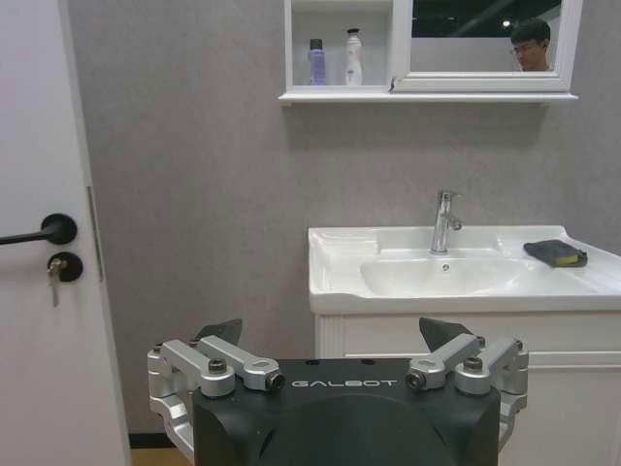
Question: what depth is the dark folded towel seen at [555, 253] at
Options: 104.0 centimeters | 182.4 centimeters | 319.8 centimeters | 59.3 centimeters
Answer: 104.0 centimeters

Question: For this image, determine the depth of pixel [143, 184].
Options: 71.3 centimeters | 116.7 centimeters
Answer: 116.7 centimeters

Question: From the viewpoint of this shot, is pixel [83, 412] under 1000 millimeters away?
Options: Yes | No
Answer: Yes

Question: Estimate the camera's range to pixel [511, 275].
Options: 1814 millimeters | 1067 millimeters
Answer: 1067 millimeters

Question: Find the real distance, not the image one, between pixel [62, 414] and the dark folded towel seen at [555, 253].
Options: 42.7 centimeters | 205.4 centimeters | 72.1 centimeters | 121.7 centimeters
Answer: 121.7 centimeters

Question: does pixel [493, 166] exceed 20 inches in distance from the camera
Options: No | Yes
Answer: Yes

